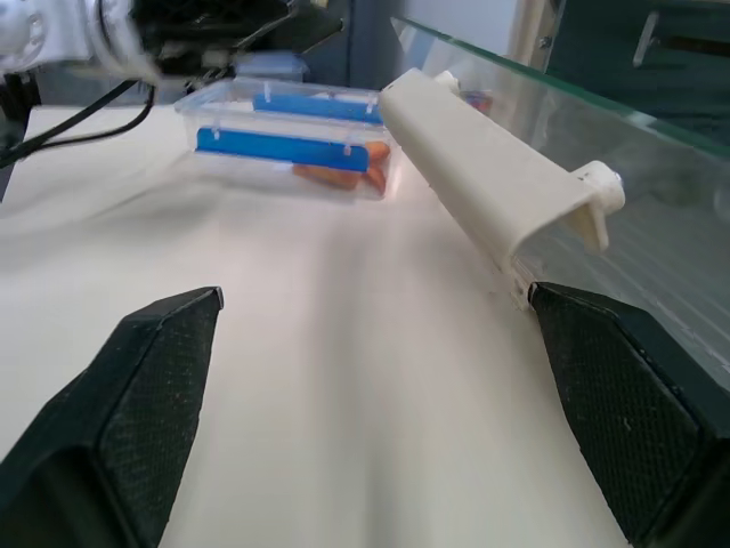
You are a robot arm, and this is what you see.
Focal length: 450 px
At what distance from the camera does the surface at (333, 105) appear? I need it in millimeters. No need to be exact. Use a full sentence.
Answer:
The range from the camera to the surface at (333, 105) is 479mm.
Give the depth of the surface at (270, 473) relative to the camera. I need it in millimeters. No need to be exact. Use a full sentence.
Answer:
Seen from the camera, the surface at (270, 473) lies at a depth of 182mm.
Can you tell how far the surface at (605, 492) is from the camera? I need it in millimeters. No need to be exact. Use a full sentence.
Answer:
The depth of the surface at (605, 492) is 71mm.
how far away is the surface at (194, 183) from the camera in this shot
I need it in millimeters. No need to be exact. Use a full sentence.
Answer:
Looking through the camera, the surface at (194, 183) is about 412mm away.
